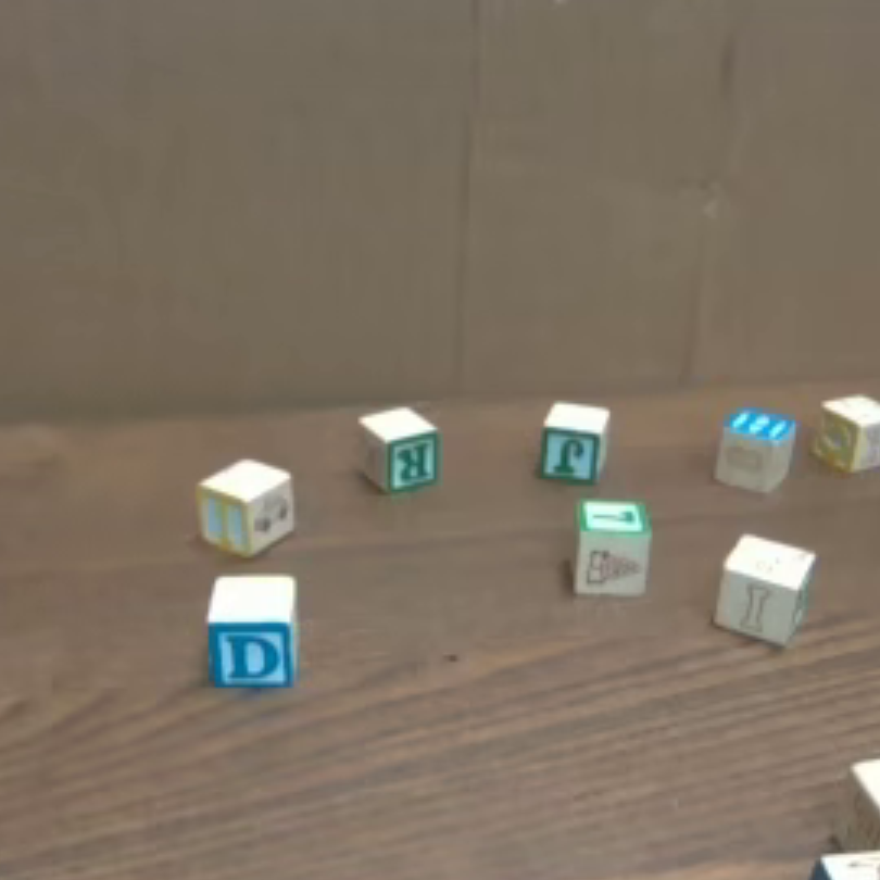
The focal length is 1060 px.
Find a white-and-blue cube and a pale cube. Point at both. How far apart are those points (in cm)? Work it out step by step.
White-and-blue cube: at (255, 637), depth ~ 37.9 cm
Pale cube: at (770, 572), depth ~ 41.8 cm
Gap in the image plane ~ 19.6 cm
Depth gap = 41.8 - 37.9 = 3.9 cm
Distance = sqrt(gap in the image plane**2 + depth gap**2) = sqrt(19.6**2 + 3.9**2) = 20.0 cm
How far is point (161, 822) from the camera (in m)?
0.331
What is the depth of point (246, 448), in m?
0.569
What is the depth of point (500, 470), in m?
0.556
